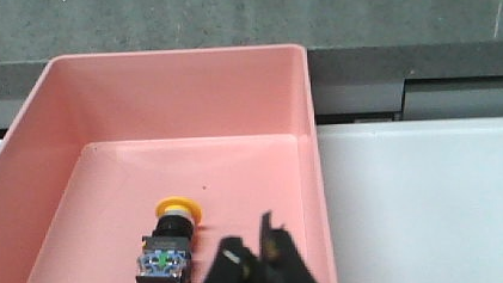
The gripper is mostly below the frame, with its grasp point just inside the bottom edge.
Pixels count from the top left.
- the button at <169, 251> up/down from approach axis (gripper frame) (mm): down 174
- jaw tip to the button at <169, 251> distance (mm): 332
